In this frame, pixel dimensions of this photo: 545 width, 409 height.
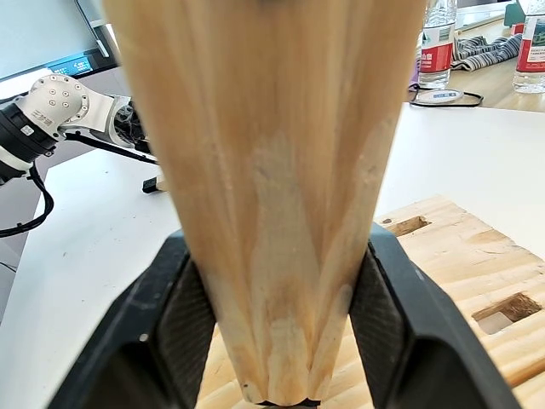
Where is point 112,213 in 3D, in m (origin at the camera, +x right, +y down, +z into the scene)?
(-0.290, 0.005, 0.449)

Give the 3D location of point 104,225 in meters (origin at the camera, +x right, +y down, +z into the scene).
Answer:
(-0.285, 0.024, 0.421)

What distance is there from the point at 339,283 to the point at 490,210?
263 mm

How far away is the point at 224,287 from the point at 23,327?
358 mm

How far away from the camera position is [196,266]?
0.068 m

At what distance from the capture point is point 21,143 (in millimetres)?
331

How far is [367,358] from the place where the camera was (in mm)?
68

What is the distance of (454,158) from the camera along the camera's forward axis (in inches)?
13.06

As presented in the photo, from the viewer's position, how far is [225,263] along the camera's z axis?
0.064 metres

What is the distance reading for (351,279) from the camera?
0.071 meters

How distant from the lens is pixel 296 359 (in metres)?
0.086

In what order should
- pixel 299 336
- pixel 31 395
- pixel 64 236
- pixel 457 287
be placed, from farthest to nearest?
pixel 64 236
pixel 31 395
pixel 457 287
pixel 299 336

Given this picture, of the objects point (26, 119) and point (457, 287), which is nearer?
point (457, 287)

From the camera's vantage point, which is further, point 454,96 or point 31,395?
point 454,96

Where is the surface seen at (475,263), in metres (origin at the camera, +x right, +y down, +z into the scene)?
(0.134, 0.037, 0.178)

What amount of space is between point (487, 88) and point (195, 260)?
69.2 centimetres

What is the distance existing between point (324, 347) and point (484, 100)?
59.1cm

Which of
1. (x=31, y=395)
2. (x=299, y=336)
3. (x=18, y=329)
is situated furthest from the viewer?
(x=18, y=329)

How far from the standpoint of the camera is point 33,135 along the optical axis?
1.099 ft

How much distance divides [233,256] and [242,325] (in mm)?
29

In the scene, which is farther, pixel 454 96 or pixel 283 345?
pixel 454 96

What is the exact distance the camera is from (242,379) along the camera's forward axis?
0.327 feet

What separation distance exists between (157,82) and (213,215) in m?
0.027
